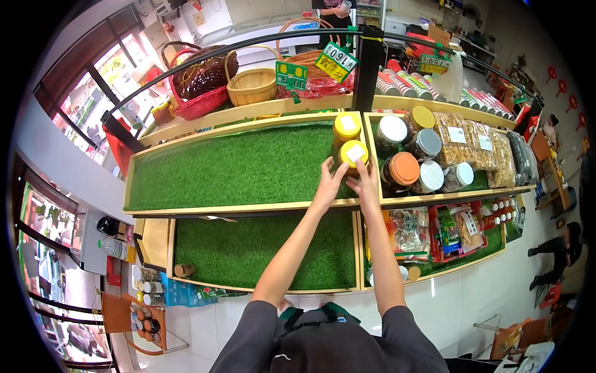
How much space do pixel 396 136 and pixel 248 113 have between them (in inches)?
22.78

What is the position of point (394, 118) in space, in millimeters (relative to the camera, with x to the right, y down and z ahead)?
(291, -250, 532)

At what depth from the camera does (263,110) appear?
721 millimetres

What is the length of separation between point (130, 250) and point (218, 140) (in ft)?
7.14

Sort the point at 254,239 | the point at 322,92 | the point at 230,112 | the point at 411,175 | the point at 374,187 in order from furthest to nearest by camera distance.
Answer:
the point at 254,239 > the point at 230,112 > the point at 322,92 > the point at 411,175 > the point at 374,187

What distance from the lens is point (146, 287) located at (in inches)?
28.91

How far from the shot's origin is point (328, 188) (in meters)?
0.46

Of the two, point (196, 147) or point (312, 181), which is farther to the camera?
point (196, 147)

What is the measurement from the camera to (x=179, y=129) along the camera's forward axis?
29.39 inches

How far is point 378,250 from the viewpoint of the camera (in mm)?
421

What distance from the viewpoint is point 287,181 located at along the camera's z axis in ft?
2.12

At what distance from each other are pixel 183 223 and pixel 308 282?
850 millimetres

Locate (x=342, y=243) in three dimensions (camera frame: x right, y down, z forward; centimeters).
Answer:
(19.9, 24.6, 94.7)

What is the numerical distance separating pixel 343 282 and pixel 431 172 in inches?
25.76

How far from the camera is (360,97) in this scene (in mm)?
579

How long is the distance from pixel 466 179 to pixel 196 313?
86.41 inches

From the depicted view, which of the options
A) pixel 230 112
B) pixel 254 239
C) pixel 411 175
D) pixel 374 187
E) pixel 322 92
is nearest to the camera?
pixel 374 187

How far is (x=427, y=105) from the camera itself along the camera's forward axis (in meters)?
0.63

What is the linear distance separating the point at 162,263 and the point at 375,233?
1.34m

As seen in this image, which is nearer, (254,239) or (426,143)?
(426,143)

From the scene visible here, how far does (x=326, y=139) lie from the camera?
26.03 inches

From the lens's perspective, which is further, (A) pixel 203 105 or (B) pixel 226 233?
(B) pixel 226 233

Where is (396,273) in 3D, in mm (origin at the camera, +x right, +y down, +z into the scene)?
(222, 188, 396)
